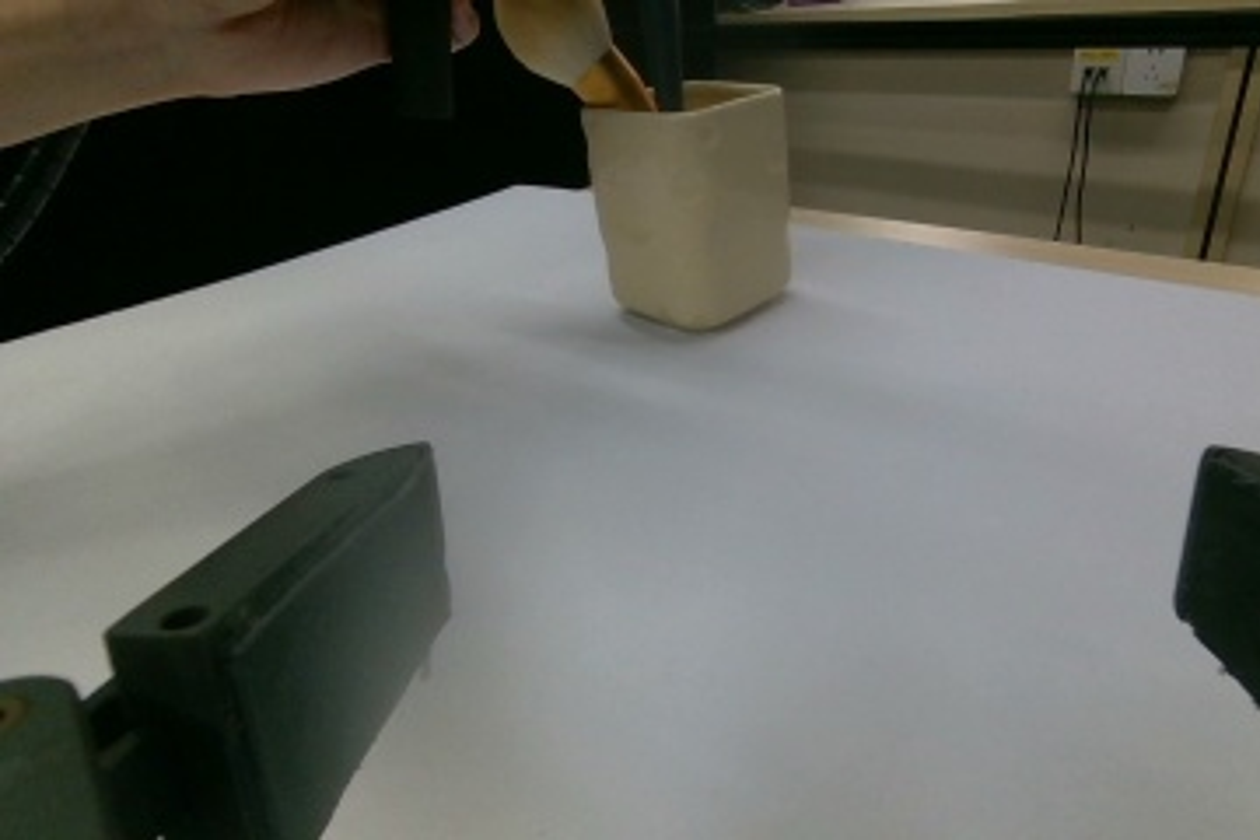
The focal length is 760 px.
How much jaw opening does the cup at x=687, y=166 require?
I'd say 9.4 centimeters.

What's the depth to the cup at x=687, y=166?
Somewhere near 34.3 centimeters.

